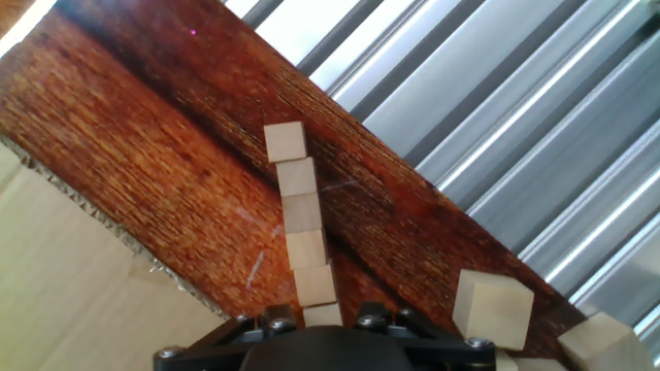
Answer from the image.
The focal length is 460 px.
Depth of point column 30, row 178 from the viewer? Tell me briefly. Depth: 26.1 cm.
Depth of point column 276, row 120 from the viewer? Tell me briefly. Depth: 26.3 cm.
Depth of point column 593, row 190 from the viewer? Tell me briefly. Depth: 26.4 cm.
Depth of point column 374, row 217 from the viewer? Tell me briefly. Depth: 26.5 cm.
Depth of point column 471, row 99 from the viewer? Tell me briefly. Depth: 26.3 cm.
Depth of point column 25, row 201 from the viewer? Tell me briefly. Depth: 26.1 cm.
